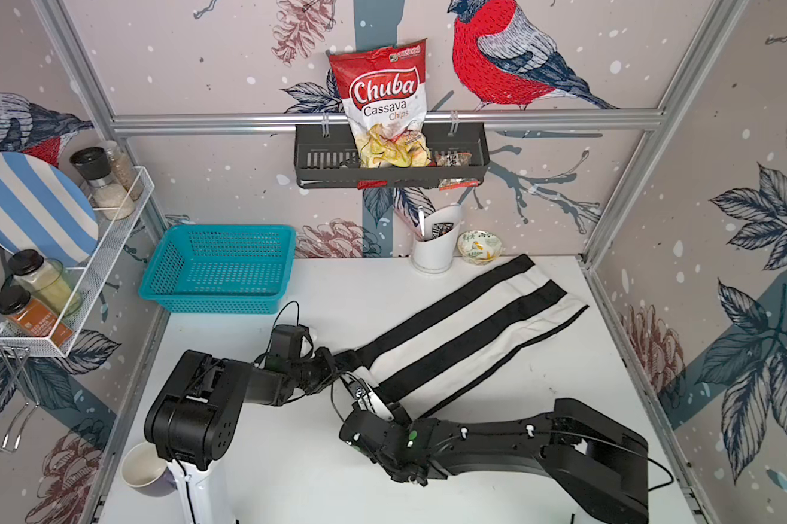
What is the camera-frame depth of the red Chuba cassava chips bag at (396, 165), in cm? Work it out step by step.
Edge pixels: (361, 167), (432, 163)
Physical span ≈ 14.8 cm
Span in pixels = sqrt((432 - 361)^2 + (167 - 163)^2) = 71 px
Focal length ≈ 440 px
Depth = focal length * physical span / span in pixels = 440 * 14.8 / 71 = 91.7 cm
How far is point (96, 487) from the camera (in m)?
0.901
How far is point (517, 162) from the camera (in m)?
1.079
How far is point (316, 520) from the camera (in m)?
0.819
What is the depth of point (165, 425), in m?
0.519
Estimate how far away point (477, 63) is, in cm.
89.8
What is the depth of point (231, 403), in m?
0.539
